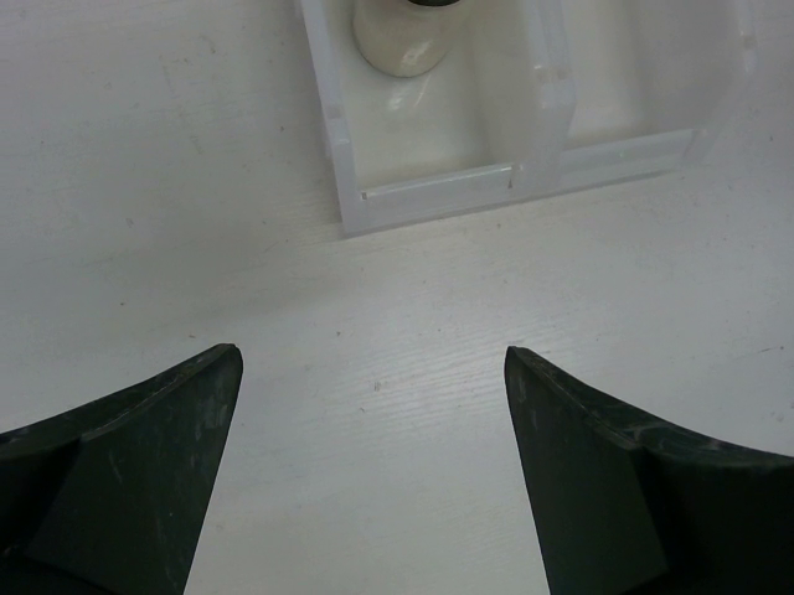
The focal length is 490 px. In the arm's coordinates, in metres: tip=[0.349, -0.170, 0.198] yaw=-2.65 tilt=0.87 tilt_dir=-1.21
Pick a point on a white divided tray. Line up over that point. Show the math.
White divided tray: at (558, 96)
Where the gripper would land: (339, 320)
Gap right in the image: about 0.109 m
Gap up in the image: about 0.123 m
Image right, in the arm's axes = (cos(yaw), sin(yaw)) = (cos(-2.65), sin(-2.65)) = (-0.882, -0.472)
Image up, in the arm's axes = (-sin(yaw), cos(yaw)) = (0.472, -0.882)
Move = gap right * image right + gap up * image up = 0.109 * (-0.882, -0.472) + 0.123 * (0.472, -0.882) = (-0.038, -0.160) m
Goal = tip + move = (0.349, -0.170) + (-0.038, -0.160) = (0.311, -0.330) m
Distance to move = sqrt((-0.038)^2 + (-0.160)^2) = 0.164 m
Lined up to begin with (within 0.02 m)? 0.164 >= 0.02, so no
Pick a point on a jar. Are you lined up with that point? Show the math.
Jar: at (403, 36)
Where the gripper would land: (339, 320)
Gap right in the image: about 0.030 m
Gap up in the image: about 0.158 m
Image right, in the arm's axes = (cos(yaw), sin(yaw)) = (cos(-2.65), sin(-2.65)) = (-0.882, -0.472)
Image up, in the arm's axes = (-sin(yaw), cos(yaw)) = (0.472, -0.882)
Move = gap right * image right + gap up * image up = 0.030 * (-0.882, -0.472) + 0.158 * (0.472, -0.882) = (0.048, -0.154) m
Goal = tip + move = (0.349, -0.170) + (0.048, -0.154) = (0.397, -0.324) m
Distance to move = sqrt(0.048^2 + (-0.154)^2) = 0.161 m
Lined up (within 0.02 m)? 0.161 >= 0.02, so no
